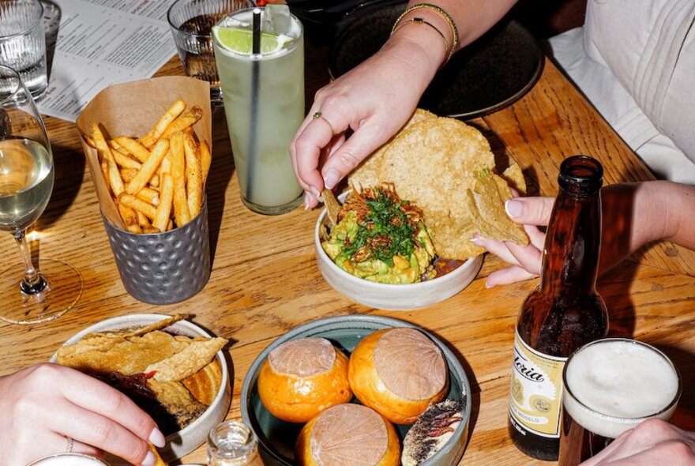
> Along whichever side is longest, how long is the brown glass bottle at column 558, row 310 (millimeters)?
193
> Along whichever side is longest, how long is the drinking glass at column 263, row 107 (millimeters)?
160
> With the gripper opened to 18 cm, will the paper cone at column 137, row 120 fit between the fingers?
yes
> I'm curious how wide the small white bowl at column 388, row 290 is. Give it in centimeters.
10.9
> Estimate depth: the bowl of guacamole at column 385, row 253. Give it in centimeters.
87.5
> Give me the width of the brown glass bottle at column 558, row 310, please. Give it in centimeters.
5.4
